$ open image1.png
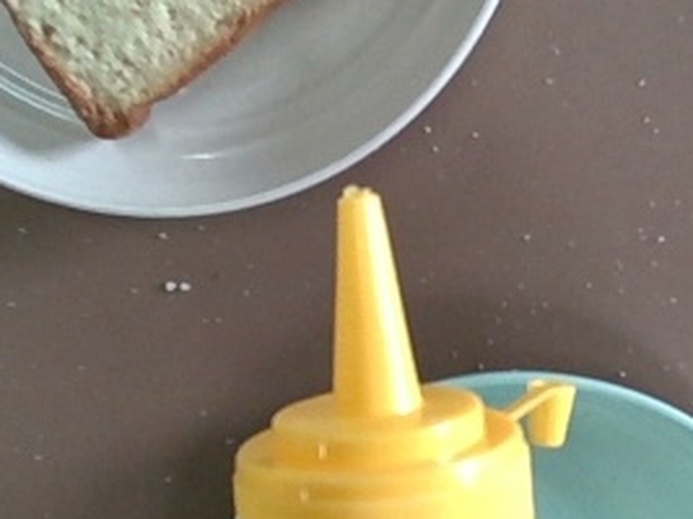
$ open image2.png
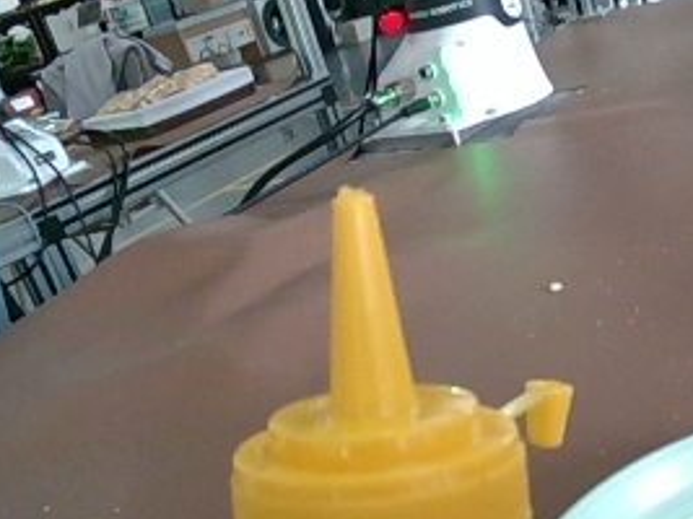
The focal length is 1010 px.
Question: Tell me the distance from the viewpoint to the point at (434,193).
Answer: 35.6 inches.

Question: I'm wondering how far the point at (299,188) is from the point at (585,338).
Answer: Somewhere around 24.1 inches.

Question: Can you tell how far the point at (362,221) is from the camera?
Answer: The depth is 5.0 inches.

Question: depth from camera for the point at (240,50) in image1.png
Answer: About 11.2 inches from the camera.

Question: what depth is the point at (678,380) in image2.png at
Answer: About 17.5 inches.

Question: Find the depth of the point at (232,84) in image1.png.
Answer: It's about 11.3 inches away.

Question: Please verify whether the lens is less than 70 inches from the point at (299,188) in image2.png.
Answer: yes

